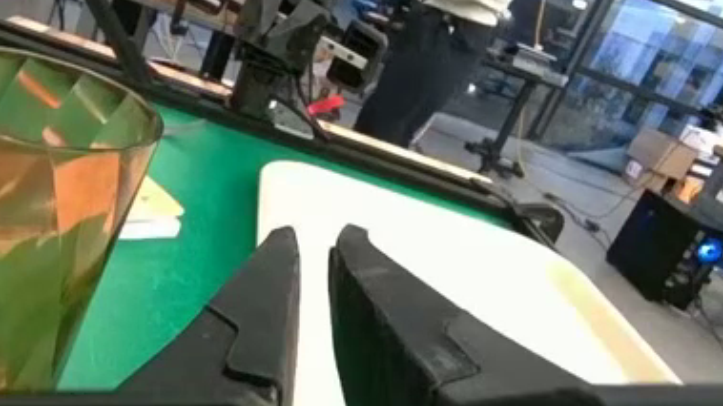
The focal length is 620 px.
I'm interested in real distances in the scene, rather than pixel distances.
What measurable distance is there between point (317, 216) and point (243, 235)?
0.105 meters

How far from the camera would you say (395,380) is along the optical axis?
0.074 metres

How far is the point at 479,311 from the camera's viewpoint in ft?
1.806

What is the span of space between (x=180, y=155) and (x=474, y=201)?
0.414 metres

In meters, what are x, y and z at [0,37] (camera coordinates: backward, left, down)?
(-0.678, 0.430, -0.198)

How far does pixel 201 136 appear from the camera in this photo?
2.190 feet

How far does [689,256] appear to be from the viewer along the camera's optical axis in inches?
150.95

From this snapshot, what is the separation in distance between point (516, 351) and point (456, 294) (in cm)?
50.0

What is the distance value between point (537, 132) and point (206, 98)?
506.8 cm

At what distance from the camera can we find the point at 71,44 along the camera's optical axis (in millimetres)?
746

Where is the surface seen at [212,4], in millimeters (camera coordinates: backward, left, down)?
(-564, 140, -188)

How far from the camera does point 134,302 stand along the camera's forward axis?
0.366 meters

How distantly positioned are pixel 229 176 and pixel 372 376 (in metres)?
0.535

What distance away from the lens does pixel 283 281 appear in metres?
0.084

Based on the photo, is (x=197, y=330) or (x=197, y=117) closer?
(x=197, y=330)

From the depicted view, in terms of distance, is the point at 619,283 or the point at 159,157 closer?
the point at 159,157

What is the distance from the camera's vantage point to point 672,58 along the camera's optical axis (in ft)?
17.879

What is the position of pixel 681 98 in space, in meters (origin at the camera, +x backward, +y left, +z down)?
(-5.580, -2.643, -0.890)

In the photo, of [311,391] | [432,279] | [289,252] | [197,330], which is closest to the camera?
[197,330]

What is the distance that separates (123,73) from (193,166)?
0.764 feet

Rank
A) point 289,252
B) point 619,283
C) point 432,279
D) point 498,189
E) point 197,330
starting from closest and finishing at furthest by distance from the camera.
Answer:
point 197,330 < point 289,252 < point 432,279 < point 498,189 < point 619,283

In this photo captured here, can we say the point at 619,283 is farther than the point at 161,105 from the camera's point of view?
Yes

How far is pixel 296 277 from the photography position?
0.091 metres
